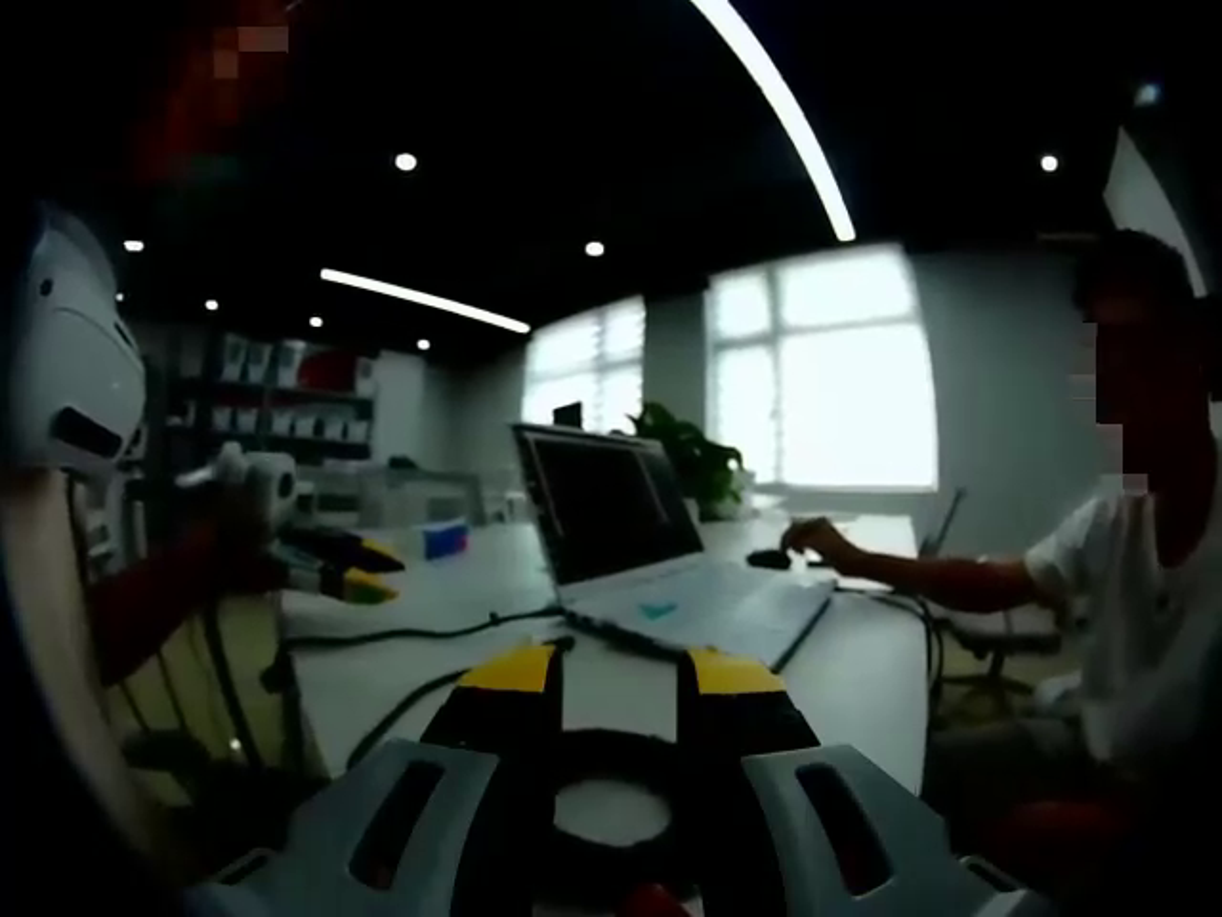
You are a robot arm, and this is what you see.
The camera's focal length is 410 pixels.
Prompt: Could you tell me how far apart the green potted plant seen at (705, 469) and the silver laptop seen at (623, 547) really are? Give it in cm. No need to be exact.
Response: 43 centimeters

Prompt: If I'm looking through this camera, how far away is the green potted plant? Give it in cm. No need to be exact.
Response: 93 centimeters

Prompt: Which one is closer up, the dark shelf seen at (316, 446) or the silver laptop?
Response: The silver laptop

